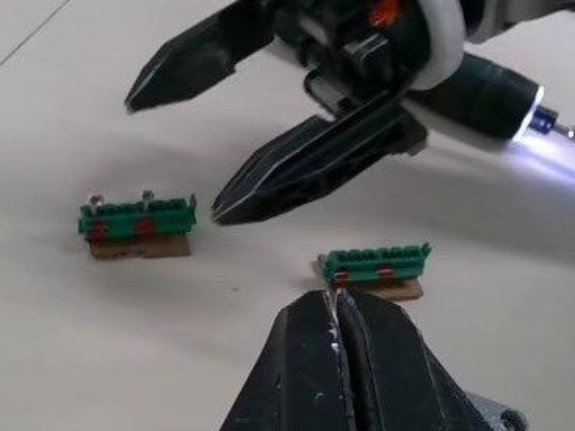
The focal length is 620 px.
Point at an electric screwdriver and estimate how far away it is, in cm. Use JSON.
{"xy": [491, 112], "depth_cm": 36.4}
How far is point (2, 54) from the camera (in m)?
0.350
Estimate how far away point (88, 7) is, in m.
0.408
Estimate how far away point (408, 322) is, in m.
0.080
